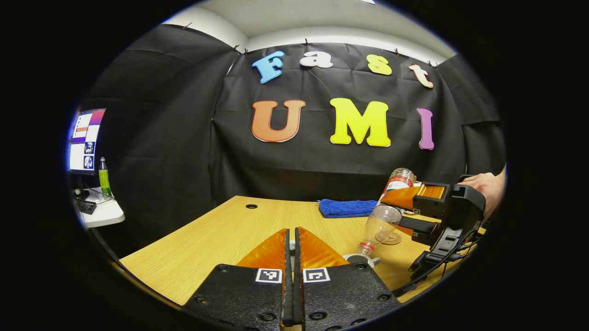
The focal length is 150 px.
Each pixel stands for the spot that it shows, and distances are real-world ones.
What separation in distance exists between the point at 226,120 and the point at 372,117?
841 millimetres

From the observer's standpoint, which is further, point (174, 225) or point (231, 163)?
point (231, 163)

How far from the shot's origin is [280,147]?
75.8 cm

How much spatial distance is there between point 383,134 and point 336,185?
413 millimetres

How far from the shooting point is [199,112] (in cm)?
65.2

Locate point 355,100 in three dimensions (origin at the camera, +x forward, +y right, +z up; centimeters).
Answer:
(69.2, 35.4, 44.2)

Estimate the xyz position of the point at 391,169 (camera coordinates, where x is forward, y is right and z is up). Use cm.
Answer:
(66.5, 52.9, 0.0)

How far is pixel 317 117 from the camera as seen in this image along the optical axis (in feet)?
2.421

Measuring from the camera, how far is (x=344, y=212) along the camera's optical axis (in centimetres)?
53.7

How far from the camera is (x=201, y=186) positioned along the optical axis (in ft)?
2.288

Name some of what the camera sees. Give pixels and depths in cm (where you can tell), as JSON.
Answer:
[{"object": "wooden table", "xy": [221, 238], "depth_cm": 30.4}, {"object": "folded blue cloth", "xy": [343, 208], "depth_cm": 57.4}, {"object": "green bottle", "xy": [104, 176]}, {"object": "coaster", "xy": [391, 238], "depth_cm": 31.1}, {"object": "monitor", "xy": [85, 140]}, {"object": "white teapot", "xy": [363, 259]}]

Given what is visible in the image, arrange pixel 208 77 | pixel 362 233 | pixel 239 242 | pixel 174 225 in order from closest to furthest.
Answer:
1. pixel 239 242
2. pixel 362 233
3. pixel 174 225
4. pixel 208 77

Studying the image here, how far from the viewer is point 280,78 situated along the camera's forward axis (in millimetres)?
792

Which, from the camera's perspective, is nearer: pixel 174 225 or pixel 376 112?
pixel 174 225

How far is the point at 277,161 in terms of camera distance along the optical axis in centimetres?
75.1

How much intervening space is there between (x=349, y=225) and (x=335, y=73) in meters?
0.950

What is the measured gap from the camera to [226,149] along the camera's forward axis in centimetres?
79.7

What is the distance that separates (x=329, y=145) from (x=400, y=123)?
47.1 cm
